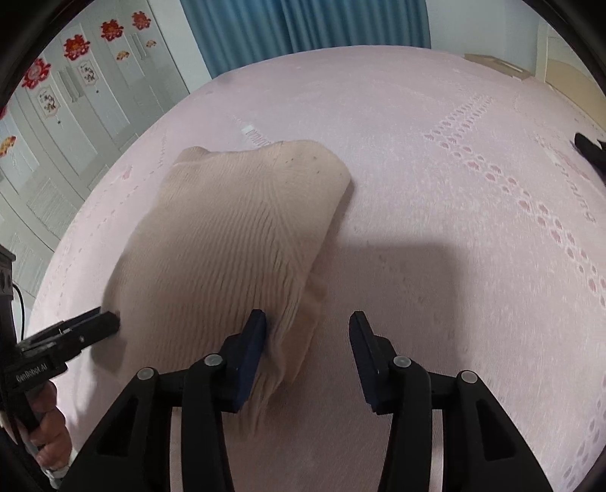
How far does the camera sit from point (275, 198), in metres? 0.153 m.
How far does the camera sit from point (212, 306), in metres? 0.117 m.
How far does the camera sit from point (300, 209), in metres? 0.146 m.
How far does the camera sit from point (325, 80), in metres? 0.468 m.
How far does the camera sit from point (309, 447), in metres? 0.108 m.
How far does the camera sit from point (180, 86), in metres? 1.556 m.
